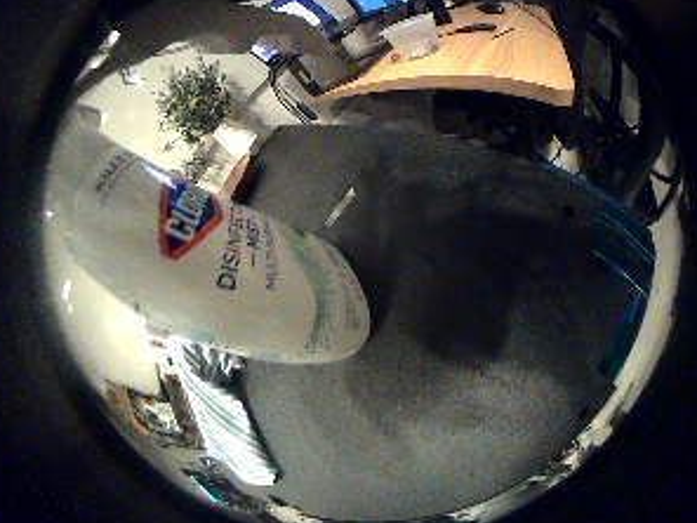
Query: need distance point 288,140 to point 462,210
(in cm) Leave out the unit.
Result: 42.3
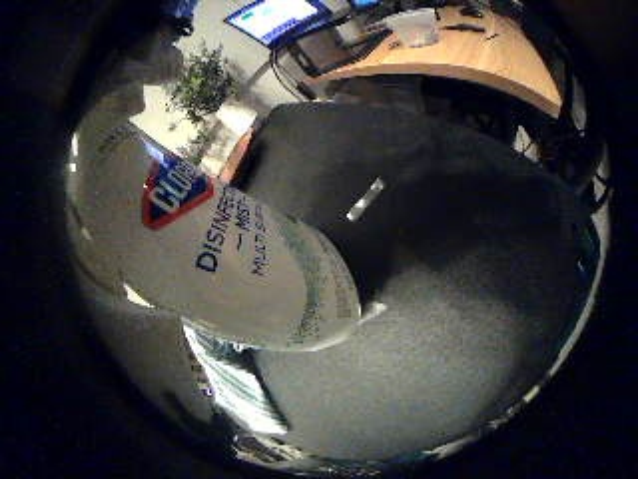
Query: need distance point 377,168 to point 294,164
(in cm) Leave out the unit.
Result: 13.9
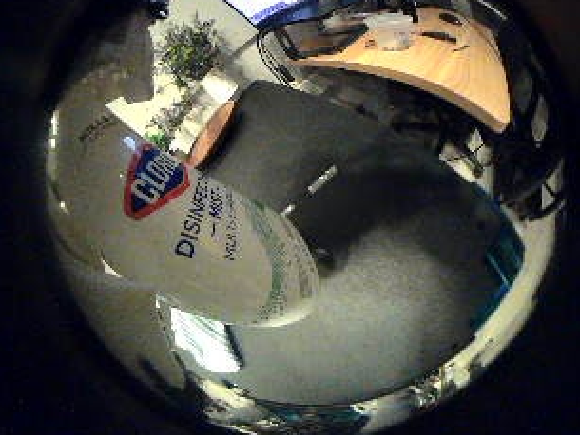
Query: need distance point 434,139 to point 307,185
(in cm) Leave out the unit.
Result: 106.4
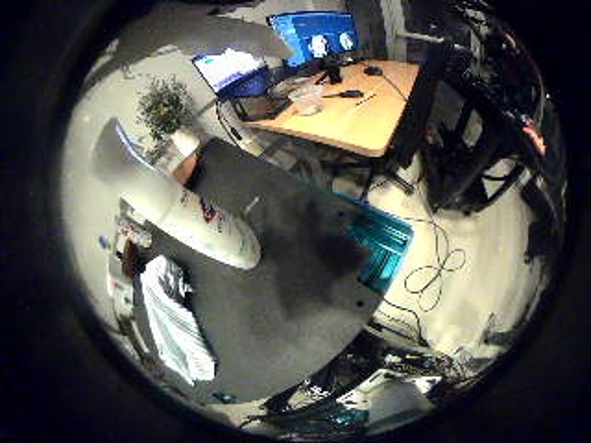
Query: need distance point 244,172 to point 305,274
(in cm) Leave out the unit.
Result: 29.0
